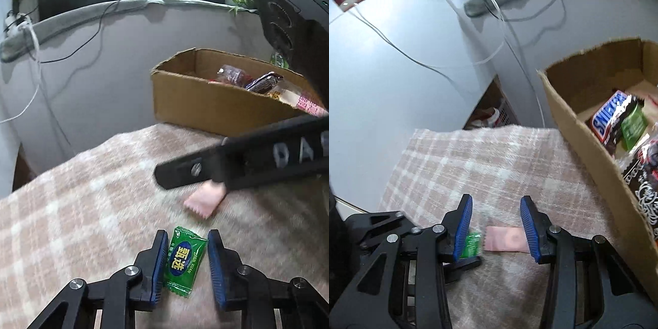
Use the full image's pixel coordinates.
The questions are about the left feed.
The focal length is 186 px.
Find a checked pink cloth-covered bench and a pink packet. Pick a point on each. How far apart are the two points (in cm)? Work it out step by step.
Checked pink cloth-covered bench: pixel (71, 217), depth ≈ 12.7 cm
Pink packet: pixel (205, 200), depth ≈ 14.5 cm
Gap in the image plane ≈ 10.8 cm
Depth gap = 14.5 - 12.7 = 1.8 cm
Total distance = √(gap in the image plane² + depth gap²) = √(10.8² + 1.8²) = 10.9 cm
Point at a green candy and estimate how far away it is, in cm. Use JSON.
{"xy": [184, 260], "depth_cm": 11.2}
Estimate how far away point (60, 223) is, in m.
0.122
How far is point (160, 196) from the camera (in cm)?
14.4
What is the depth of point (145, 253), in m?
0.093
